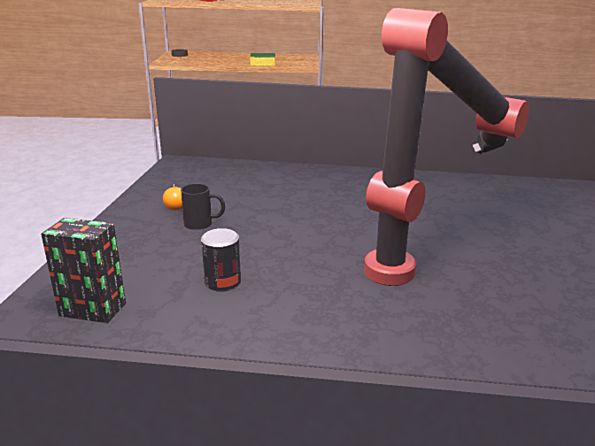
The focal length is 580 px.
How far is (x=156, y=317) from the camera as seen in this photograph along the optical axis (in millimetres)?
1099

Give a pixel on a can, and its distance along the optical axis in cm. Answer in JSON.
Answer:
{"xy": [221, 259], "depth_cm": 114.0}

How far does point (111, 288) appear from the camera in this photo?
107.9 cm

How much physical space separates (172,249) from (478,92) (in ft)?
2.472

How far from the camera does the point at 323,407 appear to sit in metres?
0.740

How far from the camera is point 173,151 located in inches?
75.39

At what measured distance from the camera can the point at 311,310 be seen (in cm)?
111.7

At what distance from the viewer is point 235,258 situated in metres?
1.156

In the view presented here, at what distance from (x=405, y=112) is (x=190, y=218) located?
2.006 feet

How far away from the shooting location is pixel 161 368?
2.466 ft

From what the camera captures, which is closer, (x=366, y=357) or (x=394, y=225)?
(x=366, y=357)

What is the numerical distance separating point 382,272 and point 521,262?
0.345 m

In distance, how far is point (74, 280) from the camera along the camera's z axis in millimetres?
1056

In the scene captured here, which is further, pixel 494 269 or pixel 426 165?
pixel 426 165

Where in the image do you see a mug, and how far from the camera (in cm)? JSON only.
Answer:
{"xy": [198, 206], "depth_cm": 140.3}

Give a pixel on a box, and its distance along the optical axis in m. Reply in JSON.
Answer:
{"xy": [84, 269], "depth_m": 1.039}

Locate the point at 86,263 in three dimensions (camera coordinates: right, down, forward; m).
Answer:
(-0.368, 0.070, 1.032)

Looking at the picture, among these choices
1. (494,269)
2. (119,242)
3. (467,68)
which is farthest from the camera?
(119,242)

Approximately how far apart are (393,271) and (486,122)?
0.405m

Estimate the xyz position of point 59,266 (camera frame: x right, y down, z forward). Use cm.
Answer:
(-42.1, 7.8, 105.0)
